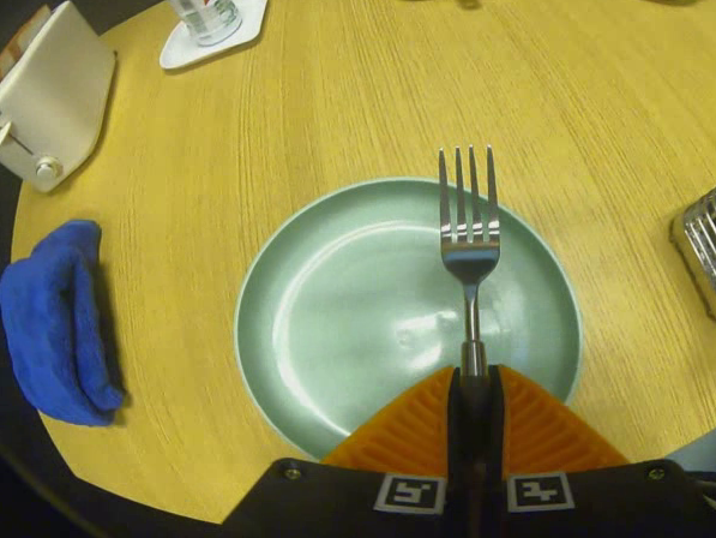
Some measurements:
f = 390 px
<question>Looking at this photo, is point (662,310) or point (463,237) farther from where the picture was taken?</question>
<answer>It's point (662,310).</answer>
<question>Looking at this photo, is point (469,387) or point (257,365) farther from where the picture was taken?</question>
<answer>It's point (257,365).</answer>
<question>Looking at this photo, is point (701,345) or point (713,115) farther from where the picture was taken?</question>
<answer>It's point (713,115).</answer>
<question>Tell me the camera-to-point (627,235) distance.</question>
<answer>Depth: 0.204 meters.</answer>
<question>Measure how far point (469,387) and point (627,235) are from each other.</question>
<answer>Best guess: 0.169 meters.</answer>
